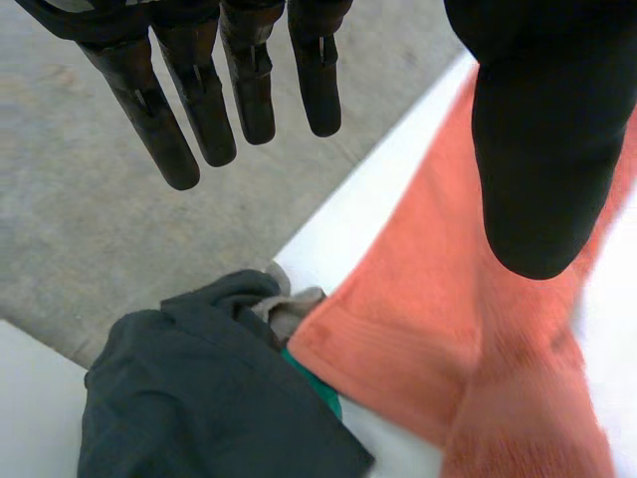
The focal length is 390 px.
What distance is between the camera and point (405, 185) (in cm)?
52.8

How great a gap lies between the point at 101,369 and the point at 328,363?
22.7cm

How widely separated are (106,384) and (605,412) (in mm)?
370

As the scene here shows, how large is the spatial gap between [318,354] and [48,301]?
47.4 cm

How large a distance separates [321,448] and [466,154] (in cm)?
36.0

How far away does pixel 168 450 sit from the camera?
0.928ft

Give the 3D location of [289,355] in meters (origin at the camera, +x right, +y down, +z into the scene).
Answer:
(-0.029, 0.106, 0.368)

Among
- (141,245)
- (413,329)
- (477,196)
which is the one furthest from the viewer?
(141,245)

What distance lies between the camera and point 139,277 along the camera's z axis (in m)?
0.631

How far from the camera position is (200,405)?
0.974 feet

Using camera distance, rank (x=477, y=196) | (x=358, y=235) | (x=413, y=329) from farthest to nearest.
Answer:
(x=358, y=235)
(x=477, y=196)
(x=413, y=329)

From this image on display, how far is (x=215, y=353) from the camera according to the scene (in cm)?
31.5

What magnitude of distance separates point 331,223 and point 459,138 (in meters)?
0.226

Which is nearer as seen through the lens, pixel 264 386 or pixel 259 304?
pixel 264 386

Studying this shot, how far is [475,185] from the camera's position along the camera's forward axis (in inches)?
16.33

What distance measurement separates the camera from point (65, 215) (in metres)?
0.577

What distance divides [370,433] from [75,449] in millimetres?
385

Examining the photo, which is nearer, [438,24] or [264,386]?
[264,386]

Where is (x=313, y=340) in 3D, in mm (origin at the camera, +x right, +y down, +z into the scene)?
(-6, 92, 367)

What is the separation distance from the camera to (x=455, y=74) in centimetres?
71.5

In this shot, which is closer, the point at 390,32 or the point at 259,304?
the point at 259,304

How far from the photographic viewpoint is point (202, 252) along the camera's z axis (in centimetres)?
65.9

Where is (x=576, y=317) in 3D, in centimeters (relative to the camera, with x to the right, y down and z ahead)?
(16.5, 4.8, 24.8)
